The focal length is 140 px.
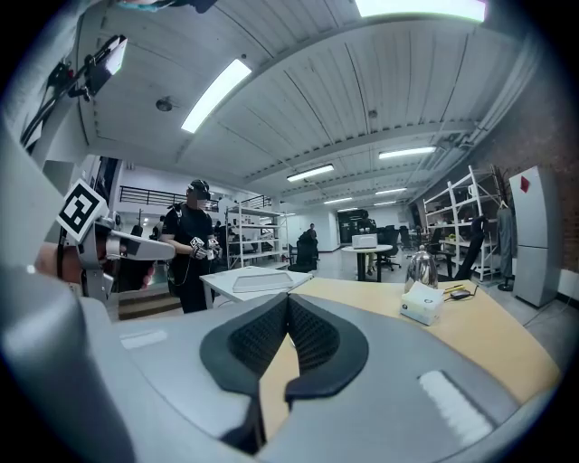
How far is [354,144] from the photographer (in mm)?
2251

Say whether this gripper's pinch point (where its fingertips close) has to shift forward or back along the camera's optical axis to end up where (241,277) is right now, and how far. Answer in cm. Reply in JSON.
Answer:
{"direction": "forward", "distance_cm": 87.1}

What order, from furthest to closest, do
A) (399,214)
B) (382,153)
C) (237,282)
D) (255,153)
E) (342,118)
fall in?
(399,214)
(255,153)
(382,153)
(342,118)
(237,282)

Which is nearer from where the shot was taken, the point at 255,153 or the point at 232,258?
the point at 255,153

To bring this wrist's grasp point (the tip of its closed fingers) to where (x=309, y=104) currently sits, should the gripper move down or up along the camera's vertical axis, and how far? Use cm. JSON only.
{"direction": "up", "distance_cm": 177.5}

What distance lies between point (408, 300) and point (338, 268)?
149.81 inches

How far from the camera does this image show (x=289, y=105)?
1563 mm

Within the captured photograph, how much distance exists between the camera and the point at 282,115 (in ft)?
5.734

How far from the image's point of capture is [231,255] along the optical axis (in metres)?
3.431

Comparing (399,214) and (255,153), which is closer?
(255,153)

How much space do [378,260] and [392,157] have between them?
104.22 inches

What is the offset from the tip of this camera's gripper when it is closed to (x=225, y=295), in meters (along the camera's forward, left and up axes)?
(0.654, 0.397, -0.377)

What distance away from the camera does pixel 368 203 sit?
510.1cm

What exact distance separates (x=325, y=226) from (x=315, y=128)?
3995 millimetres

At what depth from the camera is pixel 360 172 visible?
377.2cm

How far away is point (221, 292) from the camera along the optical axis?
31.62 inches

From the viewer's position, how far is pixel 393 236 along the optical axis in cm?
324.1

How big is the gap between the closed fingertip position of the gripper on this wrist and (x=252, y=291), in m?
0.750

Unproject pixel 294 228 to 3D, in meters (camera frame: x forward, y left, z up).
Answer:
(6.454, -0.193, -0.084)

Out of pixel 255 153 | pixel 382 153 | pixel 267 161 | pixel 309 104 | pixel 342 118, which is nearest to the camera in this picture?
pixel 309 104

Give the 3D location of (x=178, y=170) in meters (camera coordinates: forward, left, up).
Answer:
(2.468, 2.517, 1.265)

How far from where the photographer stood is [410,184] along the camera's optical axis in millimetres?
4204

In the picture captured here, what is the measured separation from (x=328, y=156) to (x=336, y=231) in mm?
3499

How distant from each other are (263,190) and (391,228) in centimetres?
419.4

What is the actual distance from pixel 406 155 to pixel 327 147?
2.215 m

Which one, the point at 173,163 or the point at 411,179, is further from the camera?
the point at 411,179

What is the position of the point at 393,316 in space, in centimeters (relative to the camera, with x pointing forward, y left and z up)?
(38.1, -37.6, -32.9)
